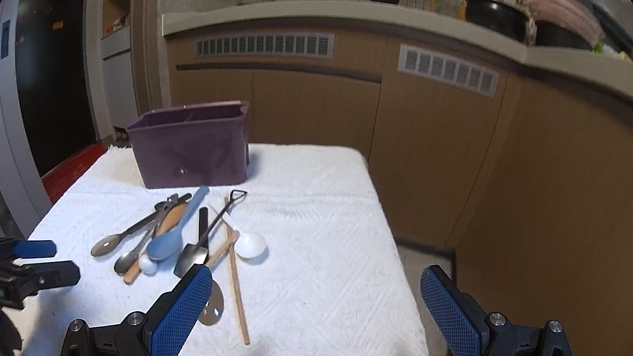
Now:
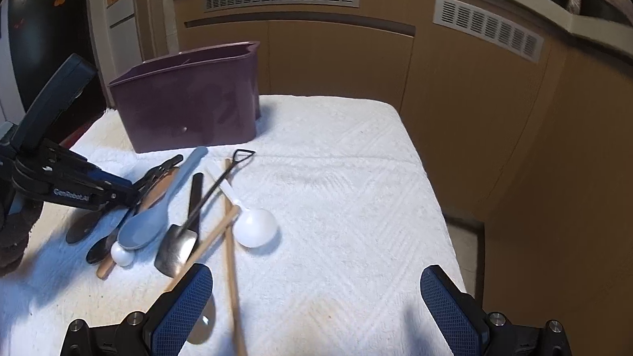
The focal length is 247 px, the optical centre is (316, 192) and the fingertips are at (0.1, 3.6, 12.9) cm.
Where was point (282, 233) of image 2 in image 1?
[269, 249]
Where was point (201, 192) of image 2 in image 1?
[208, 221]
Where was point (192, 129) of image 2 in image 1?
[195, 172]
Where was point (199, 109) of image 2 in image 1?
[200, 156]
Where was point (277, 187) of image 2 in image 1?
[264, 218]
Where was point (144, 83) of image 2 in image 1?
[158, 133]
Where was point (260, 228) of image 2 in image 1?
[254, 246]
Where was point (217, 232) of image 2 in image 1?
[222, 249]
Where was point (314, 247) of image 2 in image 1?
[292, 258]
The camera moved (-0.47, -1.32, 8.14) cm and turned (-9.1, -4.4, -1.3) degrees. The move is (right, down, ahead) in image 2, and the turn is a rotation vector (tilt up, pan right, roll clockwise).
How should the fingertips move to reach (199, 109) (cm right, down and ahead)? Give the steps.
Same point in image 1: (200, 156)
Lens distortion: too large to triangulate
Estimated depth ≈ 23.8 cm
Right of the camera ≈ -12.8 cm
Down from the camera ≈ -9.2 cm
From the fingertips = (right, down, depth) - fingertips = (-12.8, -9.2, 23.8) - (0.1, 3.6, 12.9) = (-12.9, -12.8, 10.9) cm
Between the fingers? no
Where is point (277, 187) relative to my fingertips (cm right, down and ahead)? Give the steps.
Same point in image 1: (264, 218)
Lens distortion: small
With the camera's turn undone = (264, 218) rotated by (9.1, 4.4, 1.3) degrees = (284, 178)
Disparity in y = 178 - 187 = -9 px, too small to triangulate
Estimated depth ≈ 22.8 cm
Right of the camera = (x - centre x) × depth / focal length = (277 - 316) × 22.8 / 247 = -3.6 cm
Down from the camera = (y - centre y) × depth / focal length = (187 - 192) × 22.8 / 247 = -0.5 cm
From the fingertips = (right, down, depth) - fingertips = (-3.6, -0.5, 22.8) - (0.1, 3.6, 12.9) = (-3.7, -4.1, 9.9) cm
Between the fingers? no
